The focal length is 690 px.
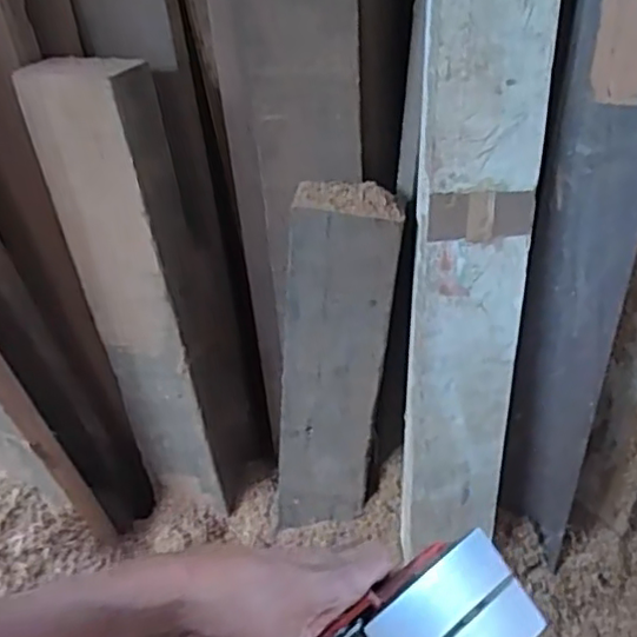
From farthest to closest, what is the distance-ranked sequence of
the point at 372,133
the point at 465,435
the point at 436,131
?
the point at 465,435 > the point at 372,133 > the point at 436,131

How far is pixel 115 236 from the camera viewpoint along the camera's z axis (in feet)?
2.71

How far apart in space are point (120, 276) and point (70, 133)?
0.17 meters

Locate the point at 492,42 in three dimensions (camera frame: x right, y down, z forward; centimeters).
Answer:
(17.2, -27.2, 65.0)

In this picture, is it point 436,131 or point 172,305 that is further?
point 172,305

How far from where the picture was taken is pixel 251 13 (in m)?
0.72

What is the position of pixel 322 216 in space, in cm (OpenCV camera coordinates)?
(0.8, -11.4, 76.4)

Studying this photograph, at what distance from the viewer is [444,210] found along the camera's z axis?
0.73 metres

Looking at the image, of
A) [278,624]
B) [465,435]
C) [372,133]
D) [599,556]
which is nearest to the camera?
[278,624]

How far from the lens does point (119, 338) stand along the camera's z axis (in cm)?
91.5

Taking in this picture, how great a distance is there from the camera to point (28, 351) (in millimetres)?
984

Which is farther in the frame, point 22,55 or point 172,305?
point 172,305

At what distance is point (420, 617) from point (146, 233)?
20.97 inches

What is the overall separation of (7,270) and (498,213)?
0.60 metres

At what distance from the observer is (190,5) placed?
747mm

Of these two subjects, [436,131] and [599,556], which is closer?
[436,131]

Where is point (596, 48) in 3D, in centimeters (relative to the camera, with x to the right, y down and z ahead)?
(28.7, -28.0, 66.6)

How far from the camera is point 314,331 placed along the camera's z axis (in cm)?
85.0

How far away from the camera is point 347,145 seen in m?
0.77

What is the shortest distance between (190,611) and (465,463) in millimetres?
574

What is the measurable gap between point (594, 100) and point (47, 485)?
2.637ft

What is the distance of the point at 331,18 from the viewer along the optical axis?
0.70 meters

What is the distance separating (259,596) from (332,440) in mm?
556
